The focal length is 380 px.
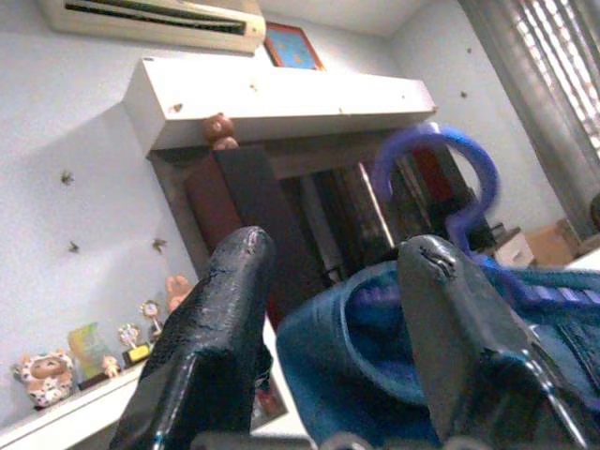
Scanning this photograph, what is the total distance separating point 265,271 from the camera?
3.40 inches

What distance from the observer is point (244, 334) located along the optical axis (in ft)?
0.21

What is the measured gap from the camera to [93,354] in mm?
1140

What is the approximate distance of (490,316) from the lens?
0.07 m

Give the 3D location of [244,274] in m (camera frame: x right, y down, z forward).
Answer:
(-0.012, 0.010, 0.076)

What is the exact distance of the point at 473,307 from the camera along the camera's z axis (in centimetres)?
6.7

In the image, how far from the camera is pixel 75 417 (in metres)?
0.85

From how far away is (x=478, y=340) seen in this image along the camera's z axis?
0.06 metres

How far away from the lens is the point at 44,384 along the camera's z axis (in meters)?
1.07

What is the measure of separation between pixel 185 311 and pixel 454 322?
0.05 m

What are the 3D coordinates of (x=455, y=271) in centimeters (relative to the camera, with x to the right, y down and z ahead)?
(3.0, 0.9, 7.6)

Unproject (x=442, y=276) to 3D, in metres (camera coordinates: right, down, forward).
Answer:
(0.028, 0.010, 0.076)

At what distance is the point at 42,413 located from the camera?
92.7 cm
